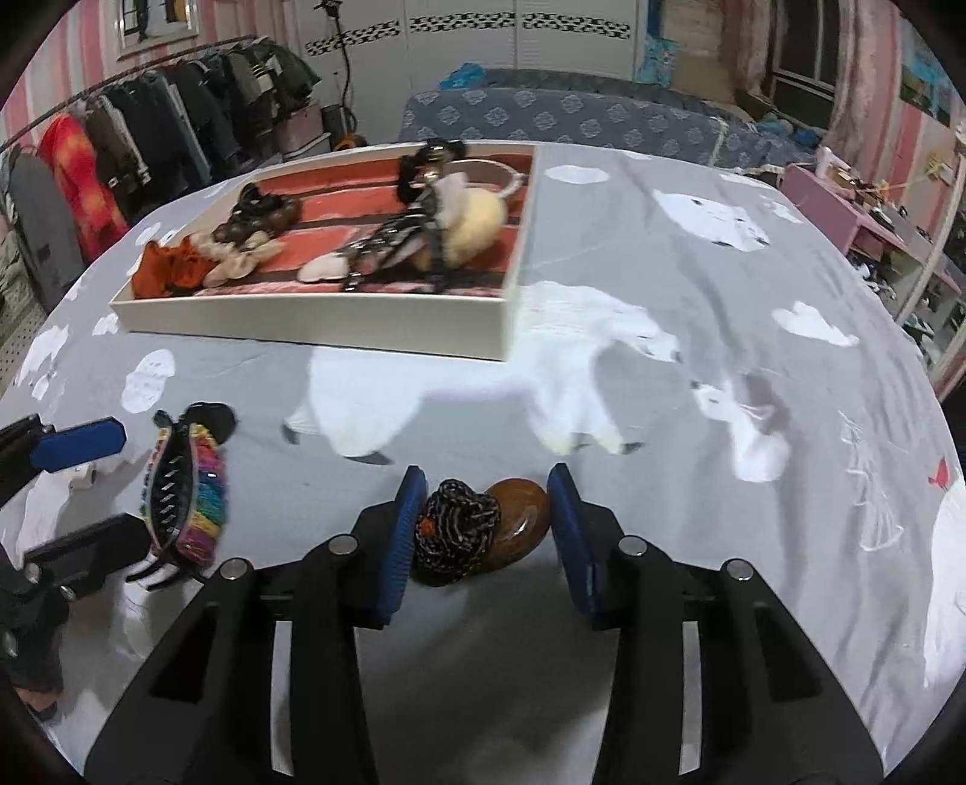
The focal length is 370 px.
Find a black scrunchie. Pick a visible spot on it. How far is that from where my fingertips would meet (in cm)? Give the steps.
Where the fingertips would meet: pixel (485, 487), depth ≈ 12.9 cm
Black scrunchie: pixel (454, 532), depth ≈ 10.0 cm
Ahead = object depth − fingertip depth = 10.0 − 12.9 = -2.9 cm
Right of the fingertips ≈ -0.9 cm
Down from the fingertips ≈ 0.5 cm
Distance = √(ahead² + right² + down²) = √((-2.9)² + (-0.9)² + 0.5²) = 3.1 cm
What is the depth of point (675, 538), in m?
0.107
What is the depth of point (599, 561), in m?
0.073
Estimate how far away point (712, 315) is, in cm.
17.5
